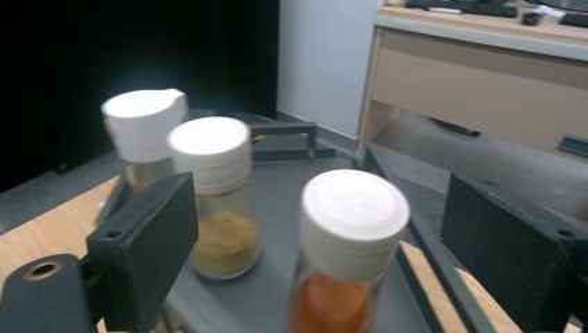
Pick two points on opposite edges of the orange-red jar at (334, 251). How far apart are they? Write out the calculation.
True size: about 4.7 cm
Opposite edges: (301, 248), (392, 258)
Size in pixels = sqrt((392 - 301)^2 + (258 - 248)^2) = 92 px
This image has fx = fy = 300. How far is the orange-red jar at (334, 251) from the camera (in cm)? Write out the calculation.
Depth = focal length * true size / size in pixels = 300 * 4.7 / 92 = 15.3 cm
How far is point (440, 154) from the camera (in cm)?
186.1
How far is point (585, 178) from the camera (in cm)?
166.7
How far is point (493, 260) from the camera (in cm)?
7.7
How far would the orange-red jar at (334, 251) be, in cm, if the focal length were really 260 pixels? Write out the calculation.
Depth = focal length * true size / size in pixels = 260 * 4.7 / 92 = 13.3 cm
